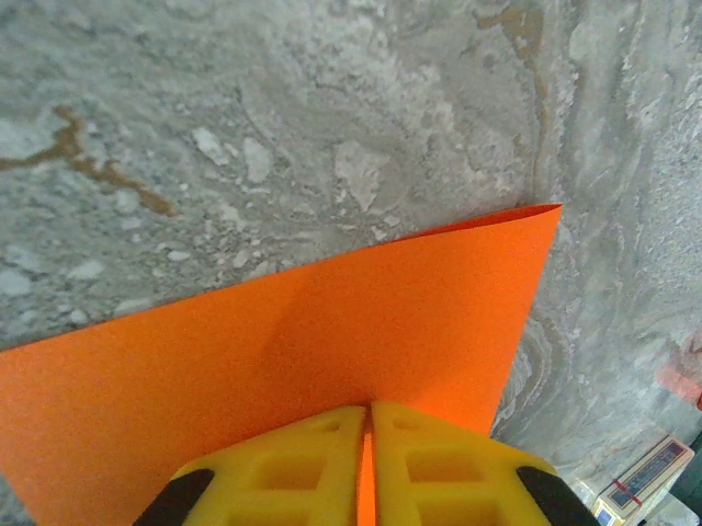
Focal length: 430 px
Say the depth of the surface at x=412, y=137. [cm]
6.4 centimeters.
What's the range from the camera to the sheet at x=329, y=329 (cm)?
7.2 centimeters.
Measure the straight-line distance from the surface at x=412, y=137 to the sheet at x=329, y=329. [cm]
3.3 centimeters.
